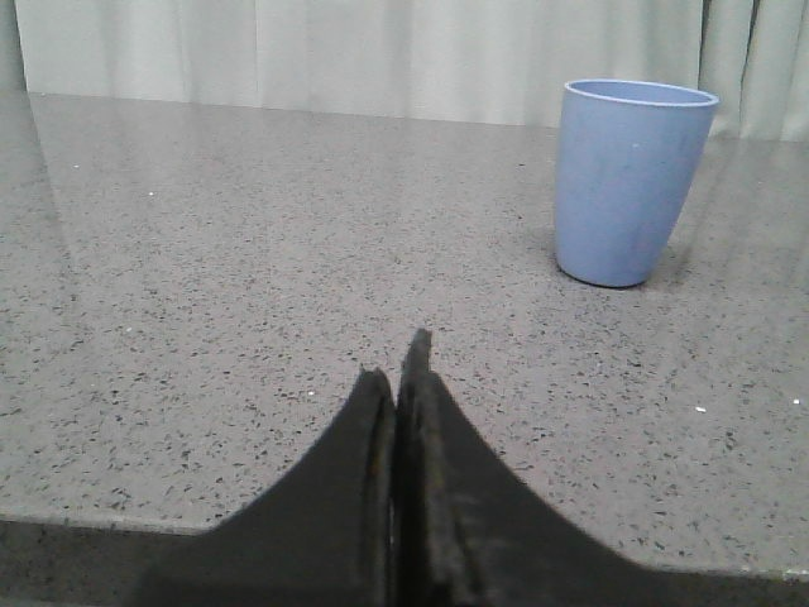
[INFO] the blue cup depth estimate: 32 cm
